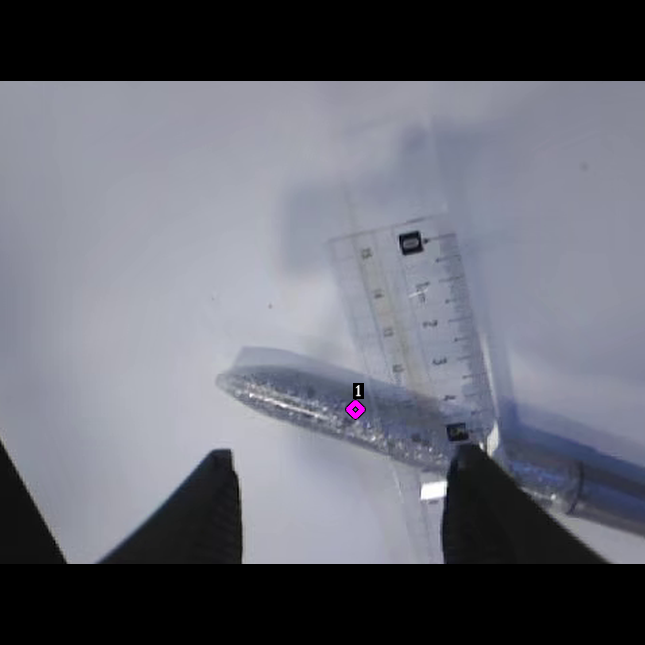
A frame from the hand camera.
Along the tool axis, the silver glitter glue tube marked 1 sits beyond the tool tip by 58 millimetres.
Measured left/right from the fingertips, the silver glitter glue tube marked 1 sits 6 millimetres right.
